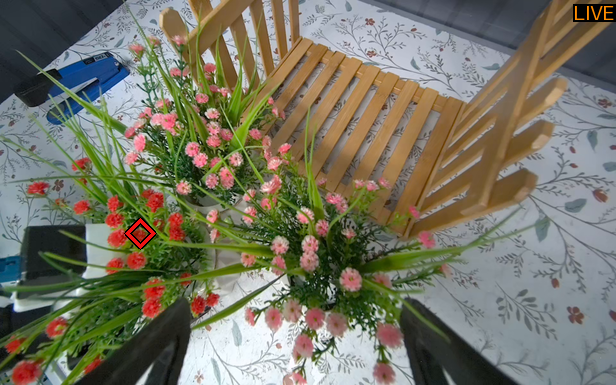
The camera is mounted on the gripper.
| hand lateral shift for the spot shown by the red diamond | 11.4cm to the left. |
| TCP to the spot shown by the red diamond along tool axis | 6.0cm. |
